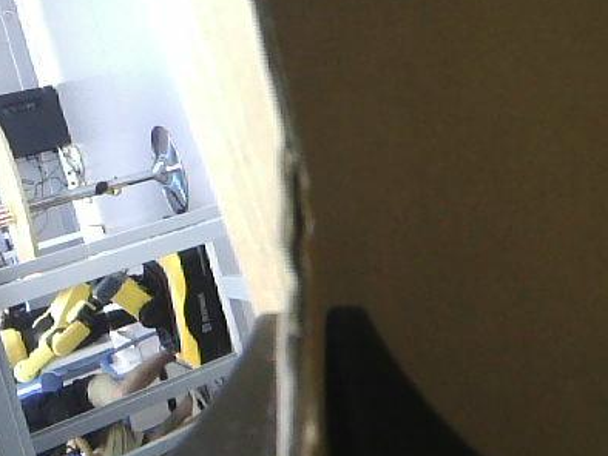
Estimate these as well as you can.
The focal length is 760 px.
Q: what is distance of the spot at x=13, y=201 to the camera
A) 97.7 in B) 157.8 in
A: B
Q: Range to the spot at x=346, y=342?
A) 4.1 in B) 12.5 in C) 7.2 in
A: A
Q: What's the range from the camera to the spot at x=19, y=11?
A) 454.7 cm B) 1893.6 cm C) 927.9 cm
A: A
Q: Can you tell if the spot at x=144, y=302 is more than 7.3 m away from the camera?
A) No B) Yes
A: A
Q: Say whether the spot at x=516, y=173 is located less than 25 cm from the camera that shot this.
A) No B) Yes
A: B
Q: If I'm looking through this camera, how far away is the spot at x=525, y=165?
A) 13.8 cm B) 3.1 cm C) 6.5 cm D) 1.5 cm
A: A
